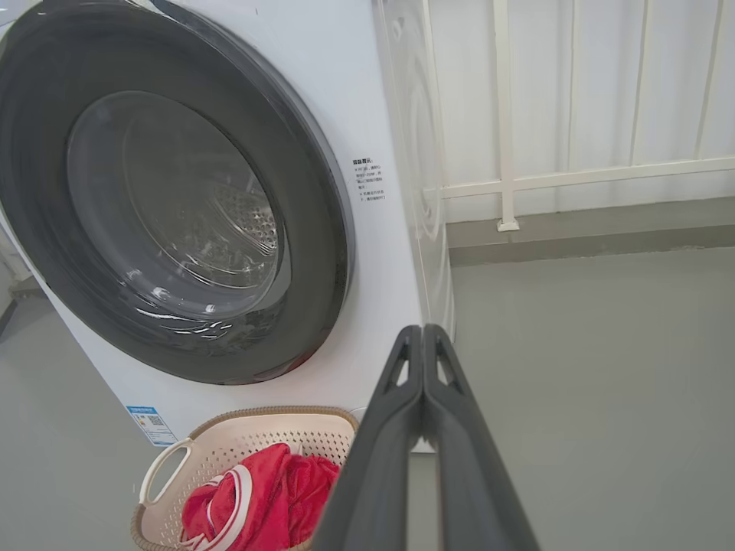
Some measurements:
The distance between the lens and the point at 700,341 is 28.4 inches.
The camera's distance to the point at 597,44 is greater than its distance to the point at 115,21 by 29.2 inches.
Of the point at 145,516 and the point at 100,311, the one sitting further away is the point at 100,311.
